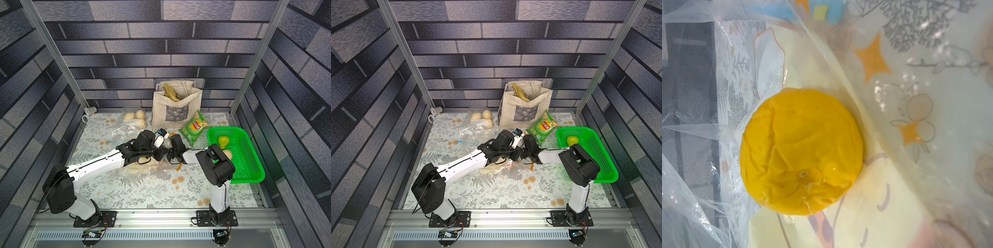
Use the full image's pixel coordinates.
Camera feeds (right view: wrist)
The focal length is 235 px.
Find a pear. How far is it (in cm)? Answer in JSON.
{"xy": [802, 151], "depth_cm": 11.8}
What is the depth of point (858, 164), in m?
0.127
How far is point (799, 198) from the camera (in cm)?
12.2
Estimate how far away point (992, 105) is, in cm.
8.0
